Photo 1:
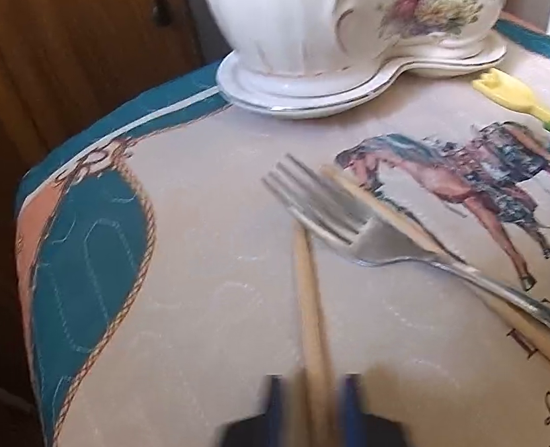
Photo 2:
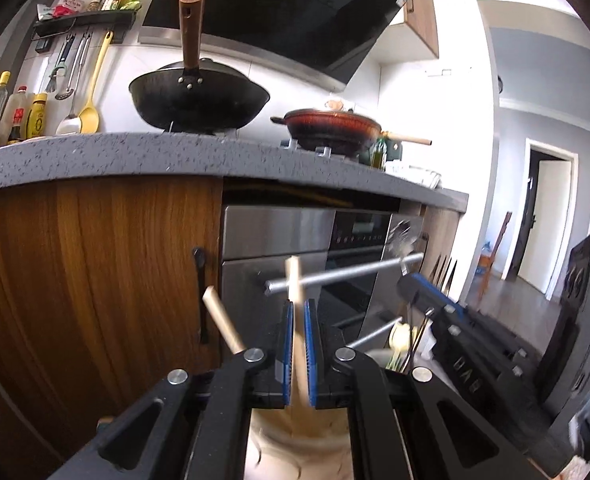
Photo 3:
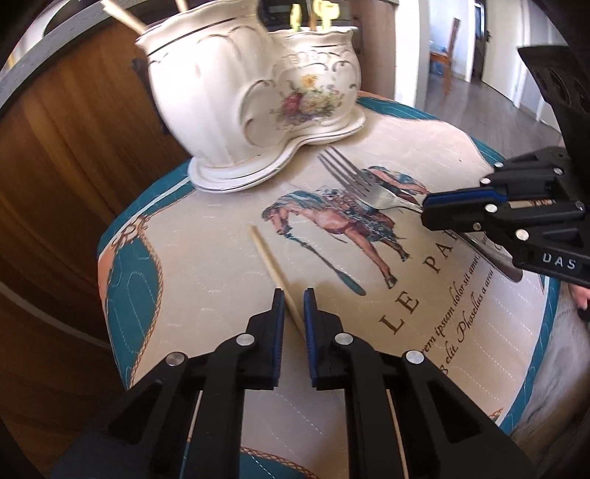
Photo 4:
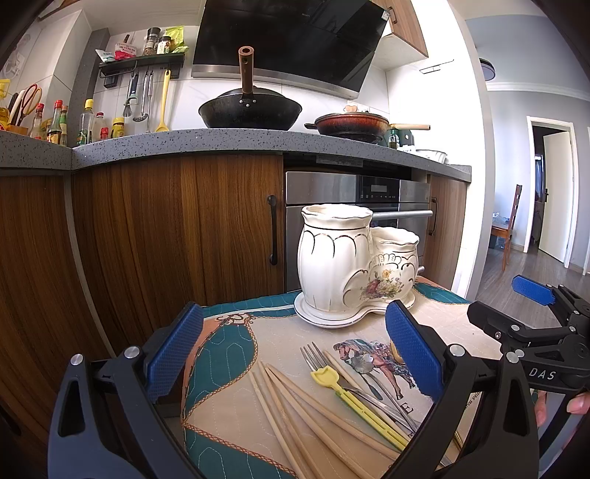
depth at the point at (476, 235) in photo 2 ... 33.6in
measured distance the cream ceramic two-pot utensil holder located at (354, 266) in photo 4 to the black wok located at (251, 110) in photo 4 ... 21.9in
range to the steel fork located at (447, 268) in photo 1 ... 5.8in
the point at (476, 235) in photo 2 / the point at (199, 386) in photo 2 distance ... 45.0in
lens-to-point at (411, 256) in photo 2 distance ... 23.0in
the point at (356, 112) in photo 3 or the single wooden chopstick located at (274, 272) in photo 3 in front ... the single wooden chopstick located at (274, 272) in photo 3
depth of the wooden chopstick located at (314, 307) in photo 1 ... 5.7in
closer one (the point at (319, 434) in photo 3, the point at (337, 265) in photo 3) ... the point at (319, 434) in photo 3
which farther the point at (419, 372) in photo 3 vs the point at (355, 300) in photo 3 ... the point at (355, 300) in photo 3
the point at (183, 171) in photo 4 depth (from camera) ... 15.0in
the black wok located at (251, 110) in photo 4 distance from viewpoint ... 22.6in
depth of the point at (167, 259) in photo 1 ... 6.6in
